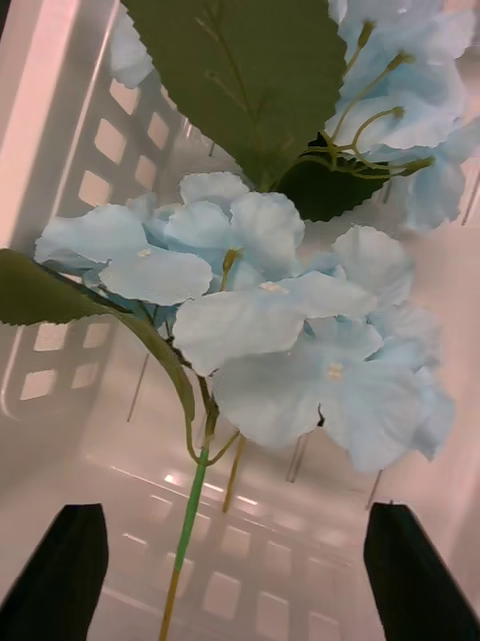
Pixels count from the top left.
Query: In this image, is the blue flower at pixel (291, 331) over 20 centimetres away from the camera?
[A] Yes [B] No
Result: B
